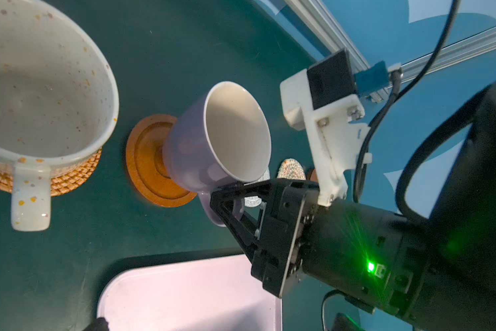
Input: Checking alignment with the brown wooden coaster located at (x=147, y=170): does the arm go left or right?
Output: Left, I think.
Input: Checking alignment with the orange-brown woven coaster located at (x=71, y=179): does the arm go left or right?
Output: Left, I think.
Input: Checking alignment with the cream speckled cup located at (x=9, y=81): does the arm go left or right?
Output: Left, I think.
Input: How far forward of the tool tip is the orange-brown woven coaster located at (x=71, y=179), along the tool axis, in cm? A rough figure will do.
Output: The orange-brown woven coaster located at (x=71, y=179) is 14 cm ahead.
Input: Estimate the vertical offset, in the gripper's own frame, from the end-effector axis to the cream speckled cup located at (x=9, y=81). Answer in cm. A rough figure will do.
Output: The TCP, moving up or down in the gripper's frame to center on the cream speckled cup located at (x=9, y=81), needs to go 8 cm up.
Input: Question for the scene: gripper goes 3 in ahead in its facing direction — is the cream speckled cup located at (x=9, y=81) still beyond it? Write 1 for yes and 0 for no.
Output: 1
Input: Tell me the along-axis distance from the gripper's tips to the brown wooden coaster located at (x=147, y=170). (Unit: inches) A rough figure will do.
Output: 7 in from the fingertips.
